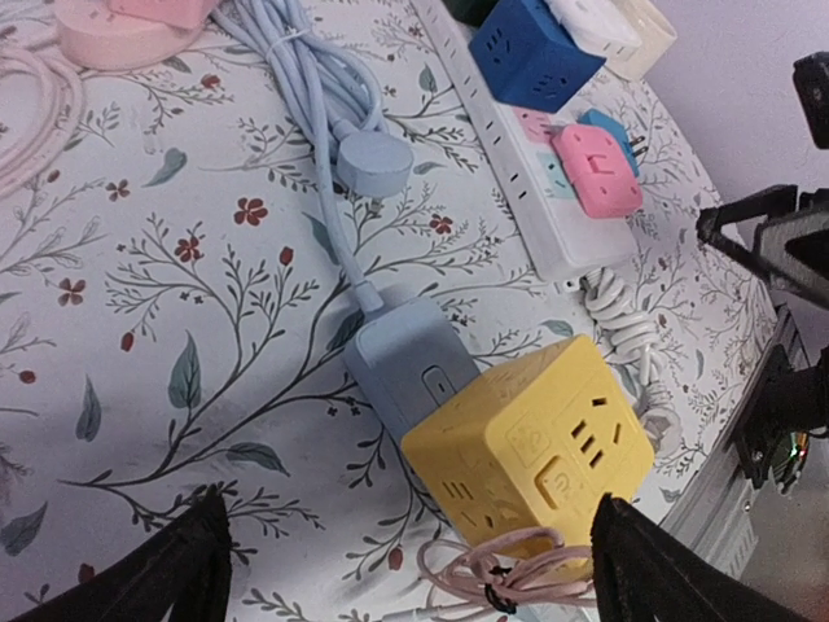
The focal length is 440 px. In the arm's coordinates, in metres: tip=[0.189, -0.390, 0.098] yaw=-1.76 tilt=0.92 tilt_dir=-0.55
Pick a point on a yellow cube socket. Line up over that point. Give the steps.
Yellow cube socket: pixel (525, 450)
Going straight down, the gripper lands at: (320, 504)
Offset right in the picture ≈ 0.037 m
Offset up in the picture ≈ 0.019 m
Picture right, in the arm's axes = (cos(yaw), sin(yaw)) = (cos(-1.76), sin(-1.76)) = (-0.188, -0.982)
Picture up, in the arm's axes = (-sin(yaw), cos(yaw)) = (0.982, -0.188)
Move = offset right · picture right + offset up · picture up = 0.037 · (-0.188, -0.982) + 0.019 · (0.982, -0.188) = (0.012, -0.040) m
Target = tip + move = (0.189, -0.390) + (0.012, -0.040) = (0.201, -0.430) m
Length of the move = √(0.012² + (-0.040)²) = 0.042 m
Lined up already (within 0.02 m)? 0.042 ≥ 0.02, so no
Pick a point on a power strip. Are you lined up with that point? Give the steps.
Power strip: pixel (567, 245)
Going straight down, the gripper lands at: (320, 504)
Offset right in the picture ≈ 0.124 m
Offset up in the picture ≈ 0.136 m
Picture right, in the arm's axes = (cos(yaw), sin(yaw)) = (cos(-1.76), sin(-1.76)) = (-0.188, -0.982)
Picture up, in the arm's axes = (-sin(yaw), cos(yaw)) = (0.982, -0.188)
Move = offset right · picture right + offset up · picture up = 0.124 · (-0.188, -0.982) + 0.136 · (0.982, -0.188) = (0.110, -0.147) m
Target = tip + move = (0.189, -0.390) + (0.110, -0.147) = (0.299, -0.537) m
Length of the move = √(0.110² + (-0.147)²) = 0.184 m
Lined up (within 0.02 m)? 0.184 ≥ 0.02, so no
